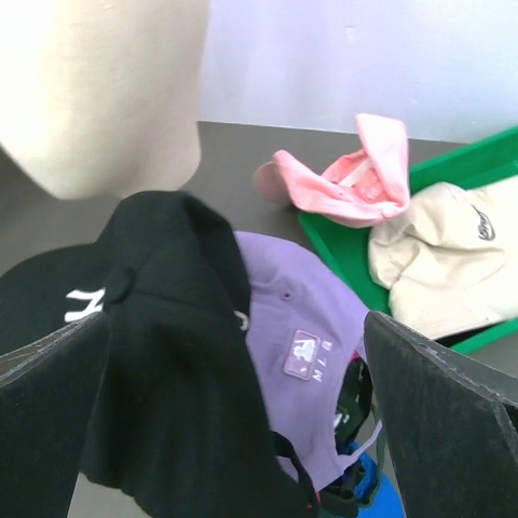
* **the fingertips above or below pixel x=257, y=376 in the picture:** Above
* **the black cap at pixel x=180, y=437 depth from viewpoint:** 0.190 m
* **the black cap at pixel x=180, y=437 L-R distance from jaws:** Left by 0.026 m
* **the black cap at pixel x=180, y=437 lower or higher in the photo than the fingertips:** Lower
